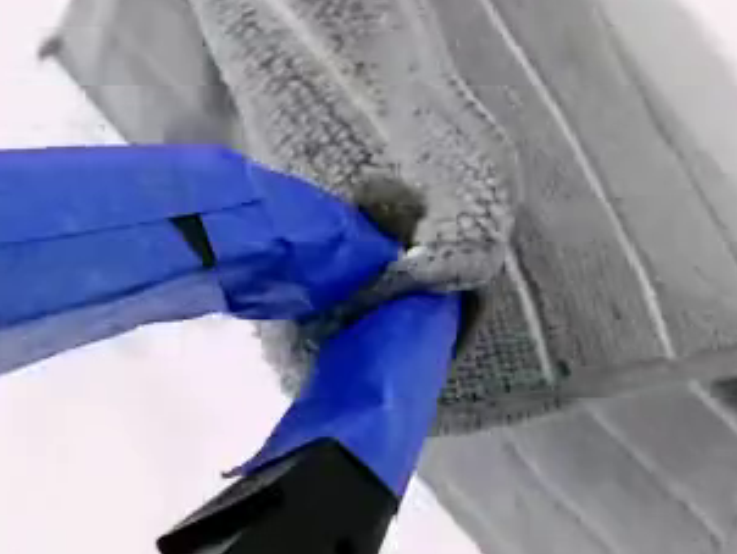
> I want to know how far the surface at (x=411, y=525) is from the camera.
Roughly 13.0 inches from the viewpoint.
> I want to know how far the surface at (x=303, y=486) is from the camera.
Roughly 4.0 inches from the viewpoint.
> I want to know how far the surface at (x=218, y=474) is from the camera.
Roughly 15.4 inches from the viewpoint.
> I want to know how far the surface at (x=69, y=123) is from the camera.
Roughly 18.1 inches from the viewpoint.
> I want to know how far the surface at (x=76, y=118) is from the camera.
Roughly 17.9 inches from the viewpoint.
